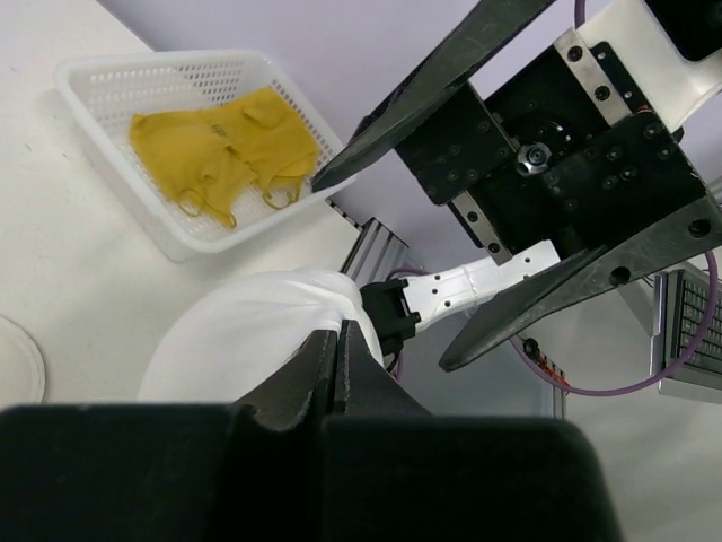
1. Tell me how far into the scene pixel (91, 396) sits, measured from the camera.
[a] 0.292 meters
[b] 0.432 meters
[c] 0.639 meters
b
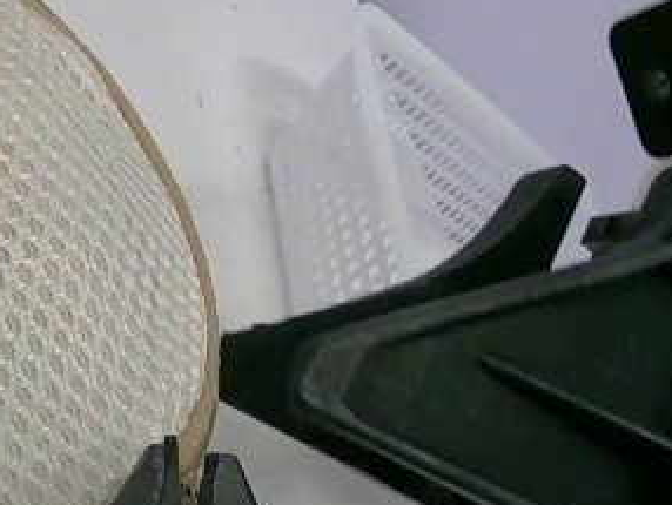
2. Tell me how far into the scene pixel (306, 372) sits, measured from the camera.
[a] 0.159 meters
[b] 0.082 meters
a
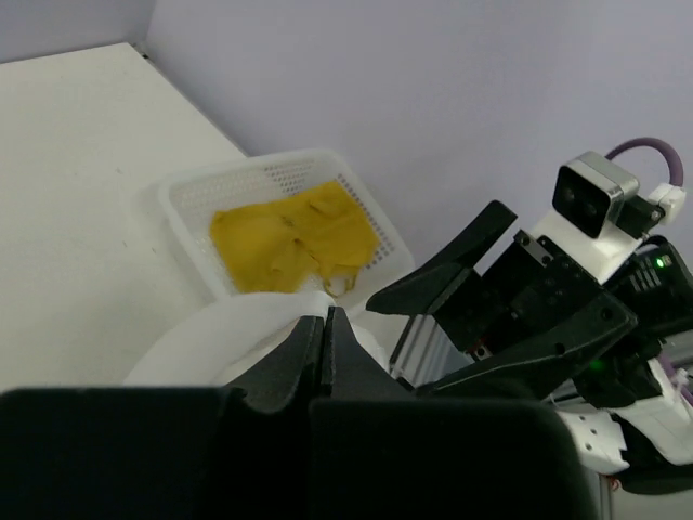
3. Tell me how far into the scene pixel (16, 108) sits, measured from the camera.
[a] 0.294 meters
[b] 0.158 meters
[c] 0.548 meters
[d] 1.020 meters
c
